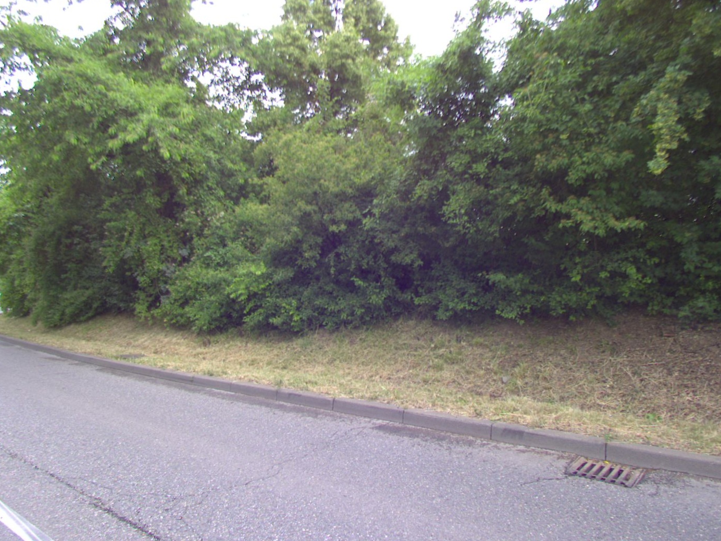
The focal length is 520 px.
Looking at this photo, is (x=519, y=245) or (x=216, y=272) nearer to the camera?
(x=519, y=245)

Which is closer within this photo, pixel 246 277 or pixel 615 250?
pixel 615 250

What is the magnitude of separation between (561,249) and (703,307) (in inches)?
70.2

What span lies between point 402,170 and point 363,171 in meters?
0.75

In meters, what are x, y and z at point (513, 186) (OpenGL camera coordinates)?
(2.13, 1.14, -7.51)

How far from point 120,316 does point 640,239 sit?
48.2 ft

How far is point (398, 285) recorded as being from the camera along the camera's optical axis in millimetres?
9404

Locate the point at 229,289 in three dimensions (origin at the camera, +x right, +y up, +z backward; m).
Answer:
(-2.80, -0.39, -10.86)

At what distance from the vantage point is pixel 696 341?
6.35 m

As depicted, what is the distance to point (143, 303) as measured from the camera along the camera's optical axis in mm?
13323

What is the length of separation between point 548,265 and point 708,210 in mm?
2027

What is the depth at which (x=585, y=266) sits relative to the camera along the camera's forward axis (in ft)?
24.8

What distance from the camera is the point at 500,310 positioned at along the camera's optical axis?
816cm

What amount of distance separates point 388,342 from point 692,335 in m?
4.08

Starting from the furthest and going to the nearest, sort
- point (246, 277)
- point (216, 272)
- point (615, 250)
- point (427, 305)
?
point (216, 272) > point (246, 277) > point (427, 305) > point (615, 250)

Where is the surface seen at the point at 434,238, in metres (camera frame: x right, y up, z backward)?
(1.22, 0.52, -8.82)

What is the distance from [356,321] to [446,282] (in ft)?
5.72

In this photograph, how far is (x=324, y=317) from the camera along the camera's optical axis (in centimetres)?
981

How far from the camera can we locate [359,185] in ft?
28.2

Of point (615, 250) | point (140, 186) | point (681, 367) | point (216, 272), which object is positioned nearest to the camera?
point (681, 367)

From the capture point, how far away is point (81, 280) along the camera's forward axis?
687 inches

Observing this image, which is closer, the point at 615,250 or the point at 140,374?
the point at 615,250

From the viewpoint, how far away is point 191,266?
12.6 metres
